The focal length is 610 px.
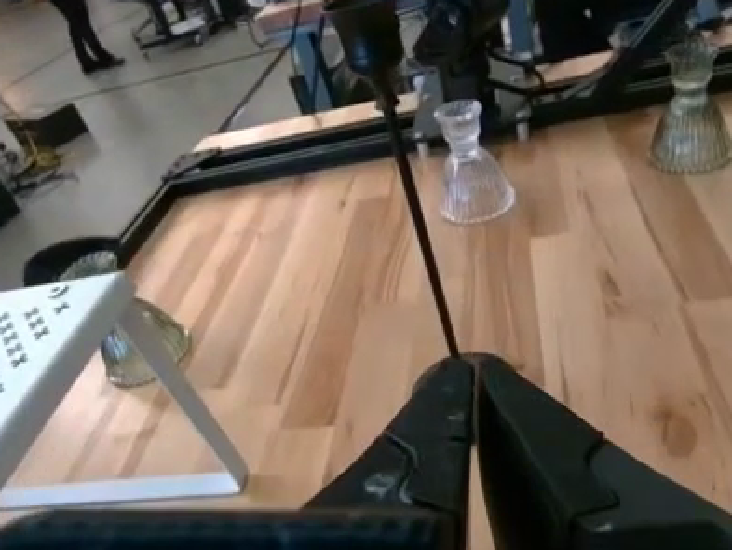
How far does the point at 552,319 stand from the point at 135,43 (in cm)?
558.2

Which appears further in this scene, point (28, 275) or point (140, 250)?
point (140, 250)

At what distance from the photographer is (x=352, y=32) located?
23.0 cm

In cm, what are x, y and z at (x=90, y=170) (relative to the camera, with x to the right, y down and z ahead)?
(-162.6, -61.5, 373.6)

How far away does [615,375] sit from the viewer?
345 mm

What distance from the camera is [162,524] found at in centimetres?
3.7

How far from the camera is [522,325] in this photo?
40.3cm

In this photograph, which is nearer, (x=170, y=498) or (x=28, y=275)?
(x=170, y=498)

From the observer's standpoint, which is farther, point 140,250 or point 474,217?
point 140,250

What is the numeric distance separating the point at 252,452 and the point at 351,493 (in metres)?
0.346

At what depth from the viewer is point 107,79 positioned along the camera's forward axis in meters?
4.897

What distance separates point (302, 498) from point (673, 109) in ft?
1.406

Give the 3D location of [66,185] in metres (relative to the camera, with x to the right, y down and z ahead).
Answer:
(-1.714, -0.511, 3.626)

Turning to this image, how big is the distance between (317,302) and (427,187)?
182 mm

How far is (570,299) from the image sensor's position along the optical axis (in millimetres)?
411

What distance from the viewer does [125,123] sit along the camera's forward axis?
14.092 ft

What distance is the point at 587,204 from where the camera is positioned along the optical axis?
49.6cm
